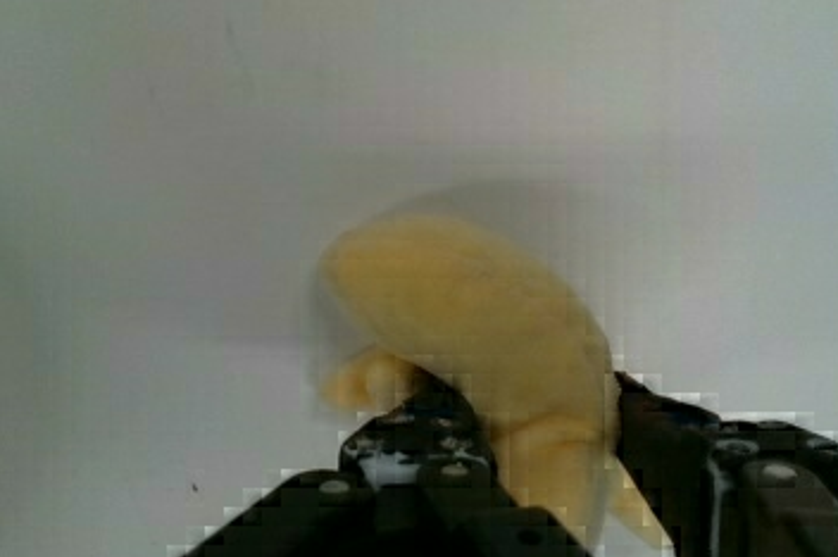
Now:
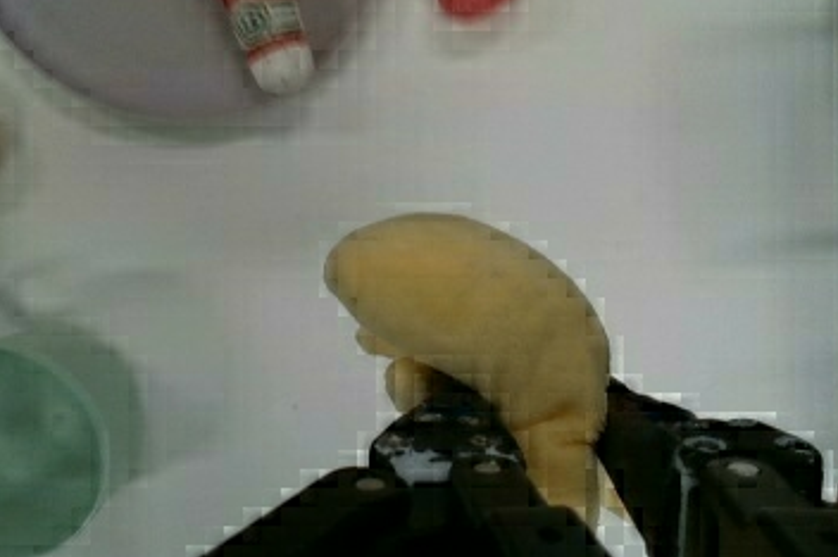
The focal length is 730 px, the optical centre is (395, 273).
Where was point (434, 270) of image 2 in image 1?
moved
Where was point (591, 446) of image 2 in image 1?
moved
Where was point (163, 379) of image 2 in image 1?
out of view
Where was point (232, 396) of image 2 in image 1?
out of view
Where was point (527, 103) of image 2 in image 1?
out of view
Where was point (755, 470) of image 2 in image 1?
on the gripper
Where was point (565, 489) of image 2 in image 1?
moved
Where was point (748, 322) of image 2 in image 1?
out of view
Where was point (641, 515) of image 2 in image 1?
on the gripper
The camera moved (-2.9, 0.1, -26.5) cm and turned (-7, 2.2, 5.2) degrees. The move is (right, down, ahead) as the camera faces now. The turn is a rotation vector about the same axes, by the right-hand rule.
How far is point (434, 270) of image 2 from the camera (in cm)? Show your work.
In image 1: it moved, so can't triangulate
Depth ~ 16.4 cm
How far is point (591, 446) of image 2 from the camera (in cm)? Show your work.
In image 1: it moved, so can't triangulate
Depth ~ 15.4 cm
